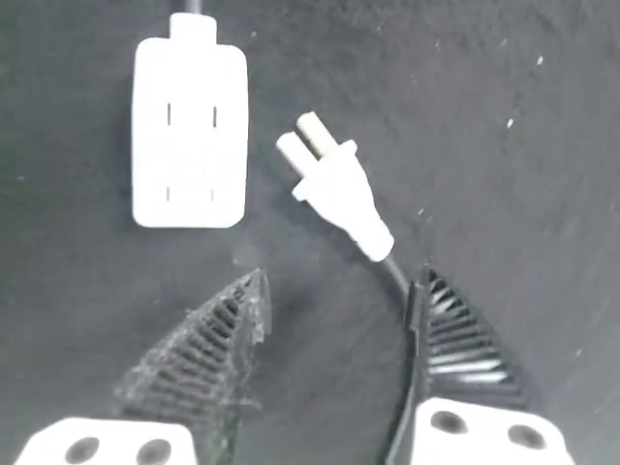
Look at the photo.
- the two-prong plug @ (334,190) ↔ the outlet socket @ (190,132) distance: 49mm
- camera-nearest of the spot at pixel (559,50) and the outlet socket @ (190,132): the outlet socket @ (190,132)
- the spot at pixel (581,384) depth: 222mm
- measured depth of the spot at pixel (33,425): 155mm
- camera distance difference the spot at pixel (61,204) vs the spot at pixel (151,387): 48mm
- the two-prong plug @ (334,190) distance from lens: 142mm
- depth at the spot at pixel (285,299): 164mm
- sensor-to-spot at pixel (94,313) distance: 148mm
